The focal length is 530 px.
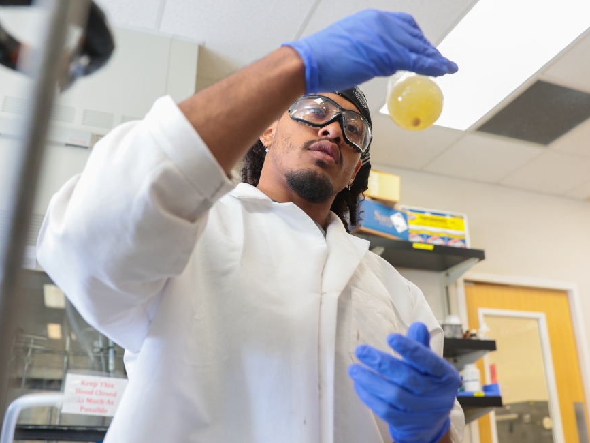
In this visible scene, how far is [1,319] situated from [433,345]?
104cm

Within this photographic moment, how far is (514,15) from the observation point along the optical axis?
2.33 m

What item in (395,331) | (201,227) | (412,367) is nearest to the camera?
(201,227)

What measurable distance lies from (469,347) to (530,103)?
4.50 feet

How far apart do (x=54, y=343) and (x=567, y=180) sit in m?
3.45

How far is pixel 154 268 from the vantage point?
0.63m

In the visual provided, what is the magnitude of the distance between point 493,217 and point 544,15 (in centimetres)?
173

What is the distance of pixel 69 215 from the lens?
61 cm

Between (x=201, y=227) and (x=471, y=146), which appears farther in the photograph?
(x=471, y=146)

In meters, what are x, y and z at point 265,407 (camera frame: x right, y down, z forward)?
(-0.05, 0.29, 0.83)

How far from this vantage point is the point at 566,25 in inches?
94.5

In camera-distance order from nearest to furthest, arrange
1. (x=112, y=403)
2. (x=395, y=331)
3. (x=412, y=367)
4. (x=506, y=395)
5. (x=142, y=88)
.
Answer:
1. (x=412, y=367)
2. (x=395, y=331)
3. (x=112, y=403)
4. (x=142, y=88)
5. (x=506, y=395)

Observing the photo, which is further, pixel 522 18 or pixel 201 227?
pixel 522 18

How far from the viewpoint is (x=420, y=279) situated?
3336mm

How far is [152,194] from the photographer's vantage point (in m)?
0.58

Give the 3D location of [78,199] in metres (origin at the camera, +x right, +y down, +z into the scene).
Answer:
(-0.25, -0.03, 0.61)

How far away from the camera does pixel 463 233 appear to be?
3247 millimetres

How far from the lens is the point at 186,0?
2.35 meters

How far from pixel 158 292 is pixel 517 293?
331 centimetres

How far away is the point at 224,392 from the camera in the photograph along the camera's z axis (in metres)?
0.83

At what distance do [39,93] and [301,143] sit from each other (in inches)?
39.5

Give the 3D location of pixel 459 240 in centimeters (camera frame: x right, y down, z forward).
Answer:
(100, 12, 321)

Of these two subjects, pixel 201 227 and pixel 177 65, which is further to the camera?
pixel 177 65
